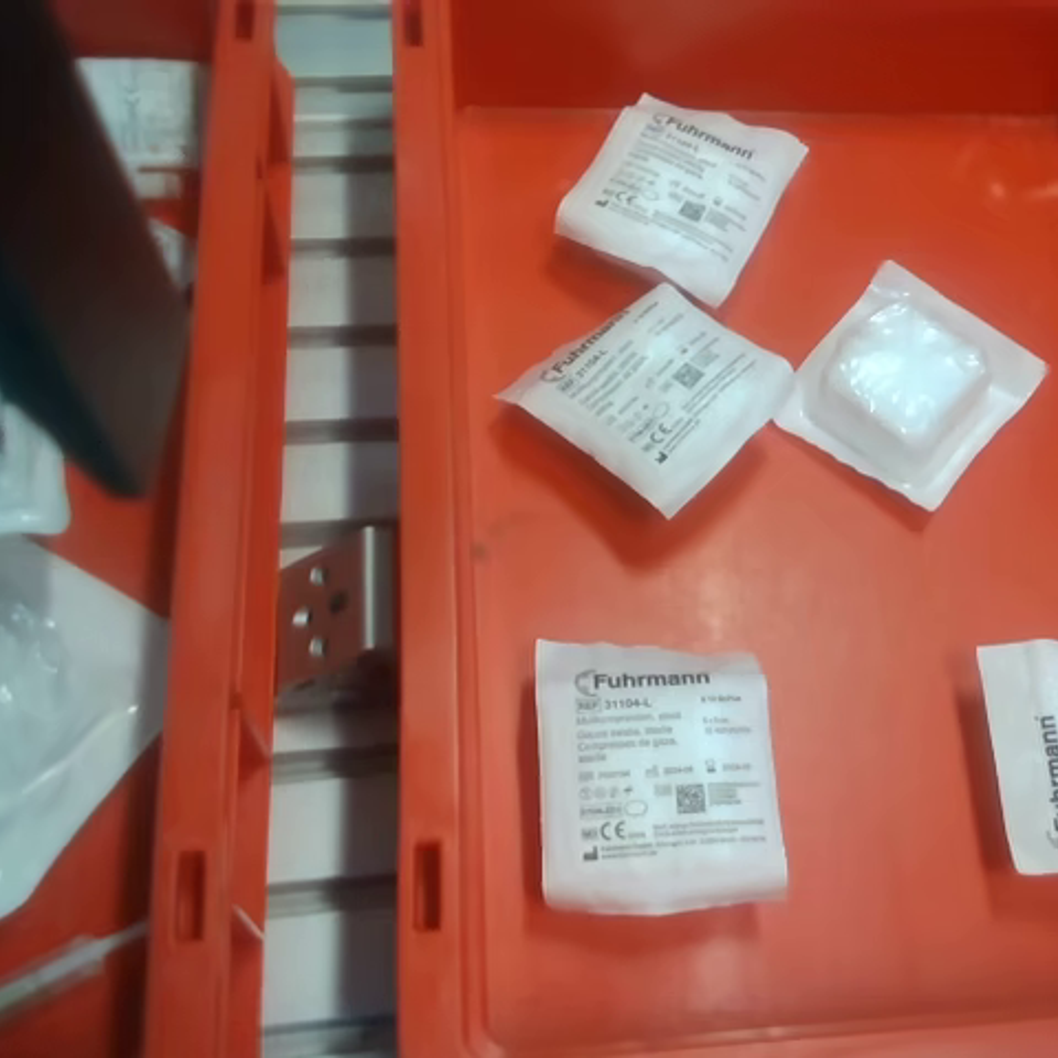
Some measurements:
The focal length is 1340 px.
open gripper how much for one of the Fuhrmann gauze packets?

Approx. 69 mm

